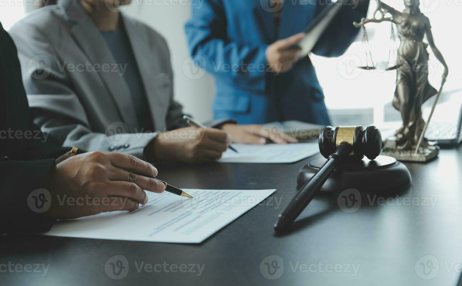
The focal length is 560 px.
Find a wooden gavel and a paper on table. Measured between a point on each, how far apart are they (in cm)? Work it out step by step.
Wooden gavel: at (334, 155), depth ~ 56.3 cm
Paper on table: at (167, 216), depth ~ 52.5 cm
Gap in the image plane ~ 17.3 cm
Depth gap = 56.3 - 52.5 = 3.8 cm
Distance = sqrt(gap in the image plane**2 + depth gap**2) = sqrt(17.3**2 + 3.8**2) = 17.7 cm
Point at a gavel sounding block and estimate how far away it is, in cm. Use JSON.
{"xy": [359, 174], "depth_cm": 56.3}
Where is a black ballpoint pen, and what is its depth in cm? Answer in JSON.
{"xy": [167, 186], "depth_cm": 57.7}
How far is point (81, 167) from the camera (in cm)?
54.9
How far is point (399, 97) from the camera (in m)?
0.724
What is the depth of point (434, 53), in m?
0.697
